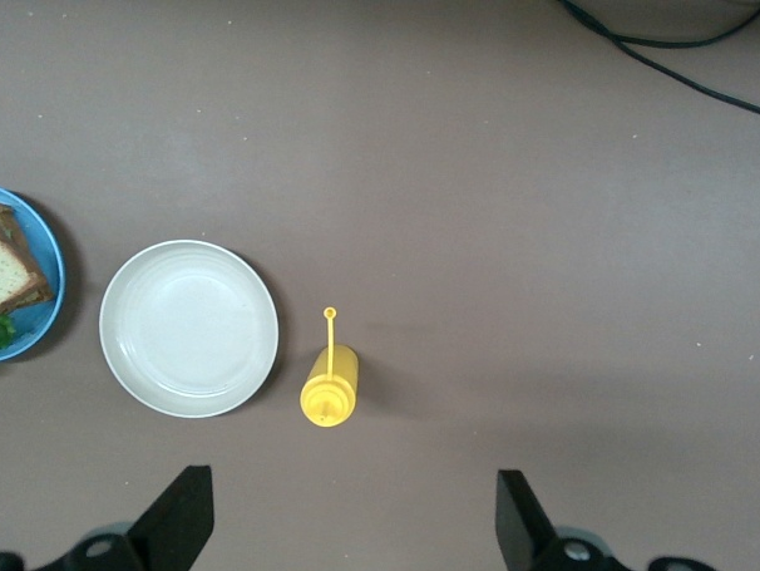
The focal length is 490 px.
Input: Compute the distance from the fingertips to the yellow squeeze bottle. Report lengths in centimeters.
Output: The yellow squeeze bottle is 25.3 centimeters away.
